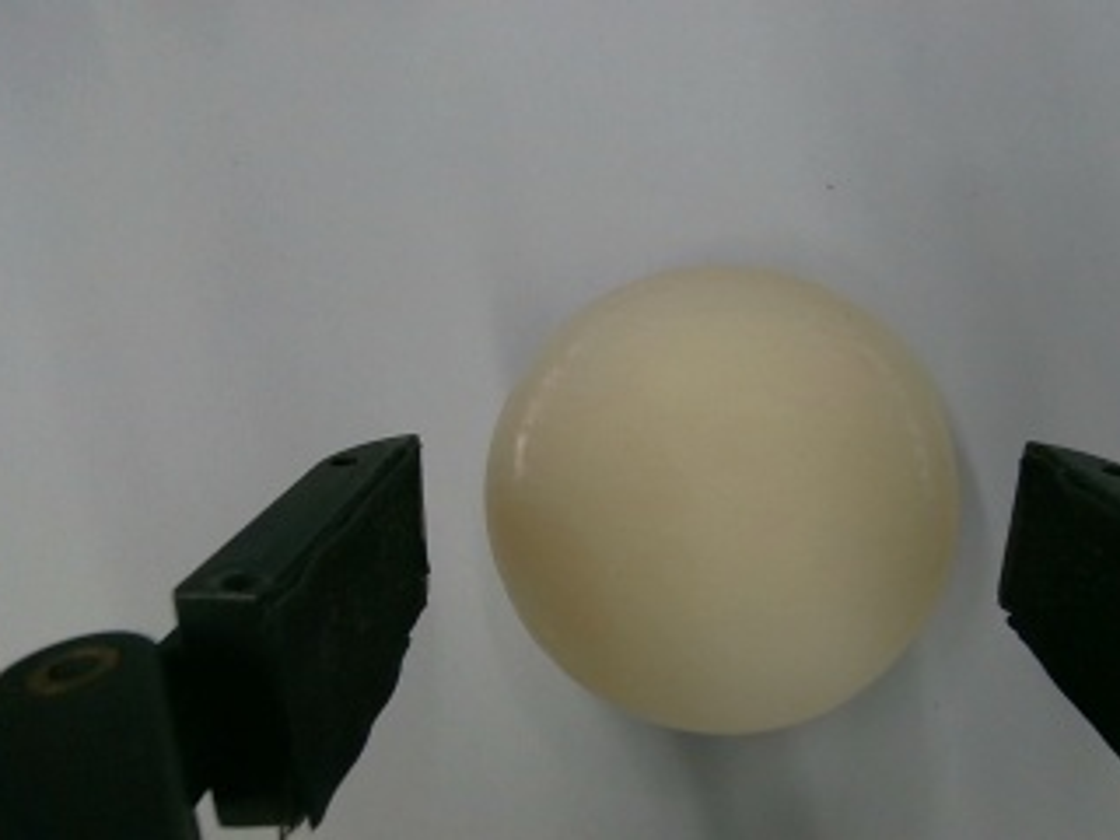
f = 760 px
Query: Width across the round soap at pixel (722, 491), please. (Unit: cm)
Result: Around 6.4 centimetres, I'd say.
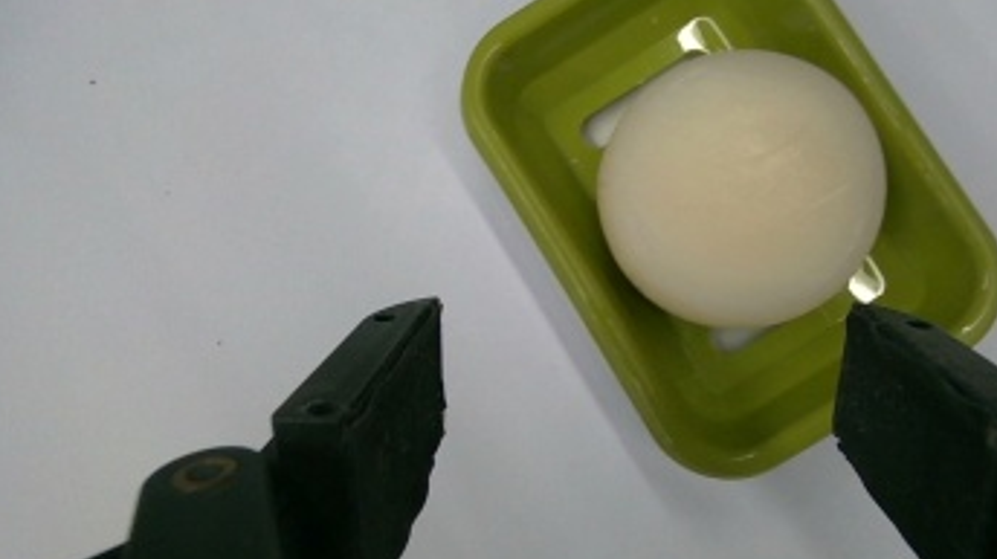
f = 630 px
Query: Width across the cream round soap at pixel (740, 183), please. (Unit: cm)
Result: Around 6.4 centimetres, I'd say.
